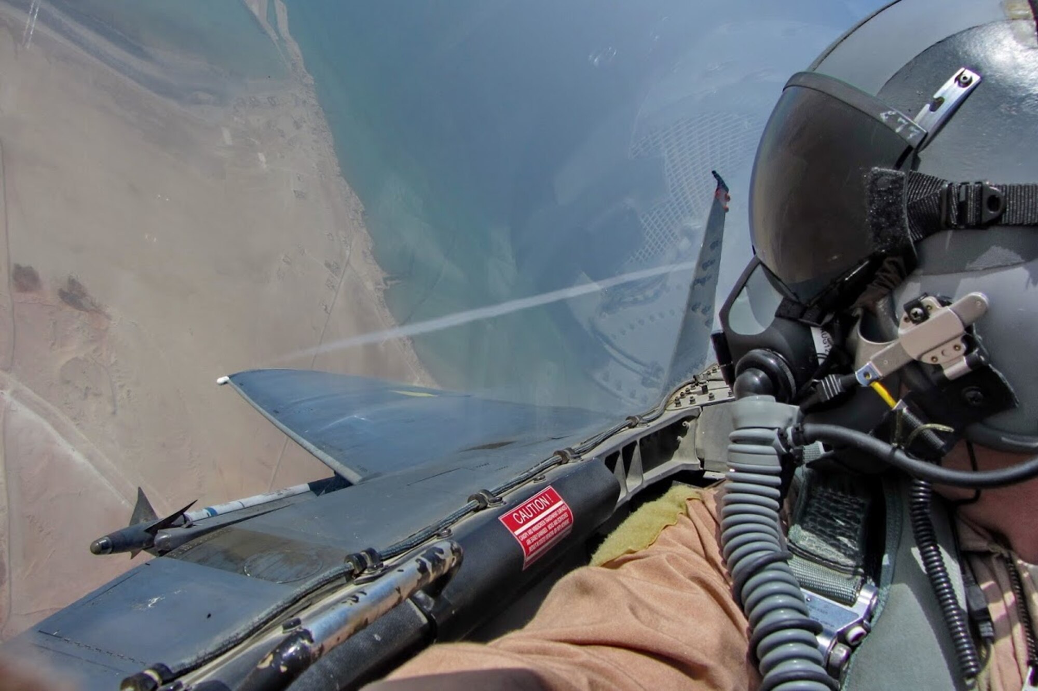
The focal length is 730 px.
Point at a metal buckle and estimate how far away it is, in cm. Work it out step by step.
Location: (841, 624)
Opposite edges: (829, 672), (863, 583)
Span in pixels = √((863 − 829)² + (672 − 583)²) = 95 px
Actual span ≈ 6.8 cm
Depth = focal length × actual span / span in pixels = 730 × 6.8 / 95 = 52.3 cm
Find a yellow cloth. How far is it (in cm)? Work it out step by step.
Location: (645, 524)
Opposite edges: (590, 564), (698, 487)
Span in pixels = √((698 − 590)² + (564 − 487)²) = 133 px
Actual span ≈ 13.2 cm
Depth = focal length × actual span / span in pixels = 730 × 13.2 / 133 = 72.5 cm
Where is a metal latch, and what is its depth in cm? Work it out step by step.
Location: (928, 338)
Opposite edges: (857, 379), (987, 303)
Span in pixels = √((987 − 857)² + (379 − 303)²) = 151 px
Actual span ≈ 10.1 cm
Depth = focal length × actual span / span in pixels = 730 × 10.1 / 151 = 48.8 cm
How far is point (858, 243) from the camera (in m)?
0.52
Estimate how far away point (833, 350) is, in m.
0.58
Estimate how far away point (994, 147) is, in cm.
48.0
